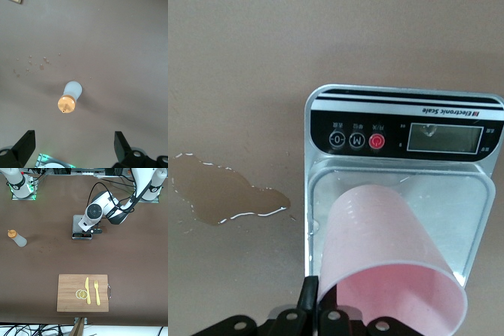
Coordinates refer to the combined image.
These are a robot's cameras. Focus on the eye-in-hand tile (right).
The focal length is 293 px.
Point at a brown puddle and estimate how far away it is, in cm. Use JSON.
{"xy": [222, 193], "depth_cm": 25.6}
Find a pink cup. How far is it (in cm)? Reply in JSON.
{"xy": [389, 257], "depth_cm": 11.8}
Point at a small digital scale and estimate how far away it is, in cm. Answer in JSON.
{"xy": [407, 132], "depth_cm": 21.6}
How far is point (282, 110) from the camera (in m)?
0.223
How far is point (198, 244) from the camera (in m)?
0.281
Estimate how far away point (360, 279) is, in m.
0.185
